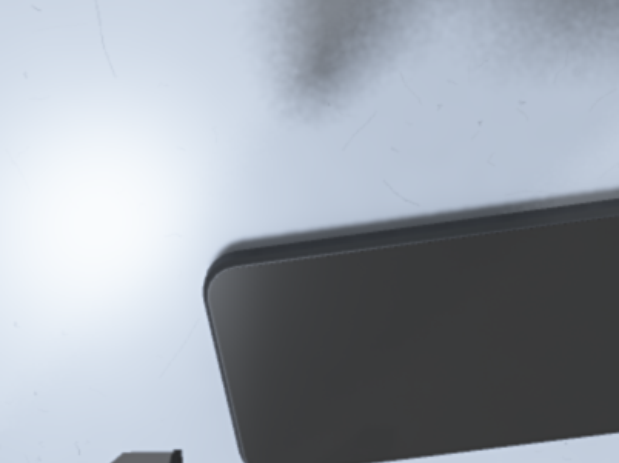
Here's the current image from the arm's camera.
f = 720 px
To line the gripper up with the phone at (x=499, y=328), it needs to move 3 centimeters to the right.
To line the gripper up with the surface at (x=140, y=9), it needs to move 6 centimeters to the left.
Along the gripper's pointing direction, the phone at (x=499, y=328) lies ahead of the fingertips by 8 centimeters.
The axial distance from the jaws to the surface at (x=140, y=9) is 8 centimeters.
